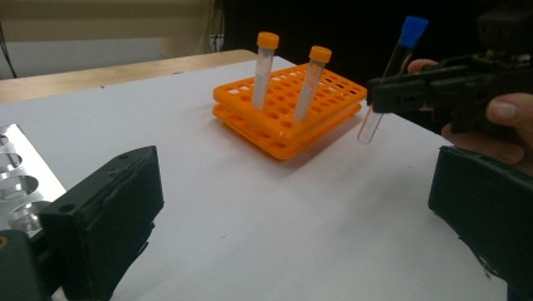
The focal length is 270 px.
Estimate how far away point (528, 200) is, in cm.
6.3
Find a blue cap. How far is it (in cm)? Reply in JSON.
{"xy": [415, 24], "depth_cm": 20.1}
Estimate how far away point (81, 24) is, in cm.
131.7
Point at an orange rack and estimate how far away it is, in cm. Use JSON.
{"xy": [267, 126], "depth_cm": 30.0}
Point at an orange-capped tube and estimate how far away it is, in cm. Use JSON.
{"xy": [267, 38], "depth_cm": 27.1}
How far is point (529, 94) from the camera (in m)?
0.199
